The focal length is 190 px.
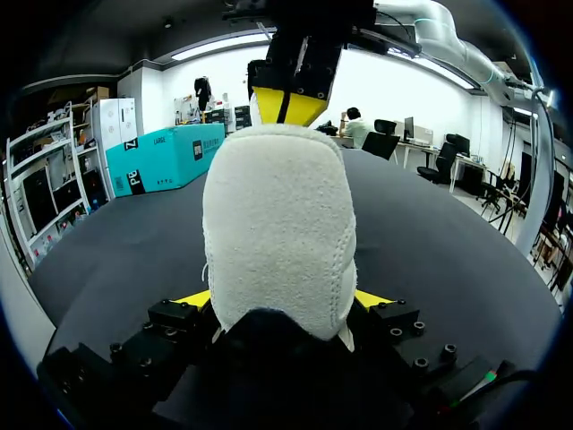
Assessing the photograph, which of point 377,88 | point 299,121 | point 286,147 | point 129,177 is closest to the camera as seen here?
point 286,147

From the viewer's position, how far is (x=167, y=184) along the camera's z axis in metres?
0.41

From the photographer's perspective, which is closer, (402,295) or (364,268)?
(402,295)

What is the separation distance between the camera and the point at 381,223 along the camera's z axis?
23.6cm

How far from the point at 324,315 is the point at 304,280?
17mm

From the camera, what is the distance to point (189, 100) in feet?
8.78

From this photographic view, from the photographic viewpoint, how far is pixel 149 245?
202 mm

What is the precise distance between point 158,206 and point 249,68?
2.33m

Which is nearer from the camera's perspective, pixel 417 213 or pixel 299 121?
pixel 299 121

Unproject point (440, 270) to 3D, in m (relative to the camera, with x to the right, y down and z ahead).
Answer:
(0.164, 0.054, 0.144)

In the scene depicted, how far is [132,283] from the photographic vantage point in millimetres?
141

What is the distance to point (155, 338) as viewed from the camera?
0.164ft

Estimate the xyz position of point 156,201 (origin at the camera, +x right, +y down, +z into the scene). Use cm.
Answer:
(-28.5, -4.1, 34.9)

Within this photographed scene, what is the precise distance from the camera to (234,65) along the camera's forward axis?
94.86 inches

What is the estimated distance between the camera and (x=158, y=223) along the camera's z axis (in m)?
0.26

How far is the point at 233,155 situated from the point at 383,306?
0.09 meters

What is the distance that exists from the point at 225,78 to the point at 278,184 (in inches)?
142.89

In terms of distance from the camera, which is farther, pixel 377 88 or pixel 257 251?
pixel 377 88

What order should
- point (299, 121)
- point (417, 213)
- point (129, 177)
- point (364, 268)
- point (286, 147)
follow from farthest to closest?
point (129, 177)
point (417, 213)
point (364, 268)
point (299, 121)
point (286, 147)

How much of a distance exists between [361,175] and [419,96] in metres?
3.89

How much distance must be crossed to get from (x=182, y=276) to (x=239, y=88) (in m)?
3.44

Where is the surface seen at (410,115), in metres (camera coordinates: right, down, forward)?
(2.412, -2.005, 2.614)

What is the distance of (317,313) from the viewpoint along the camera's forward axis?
0.207 ft
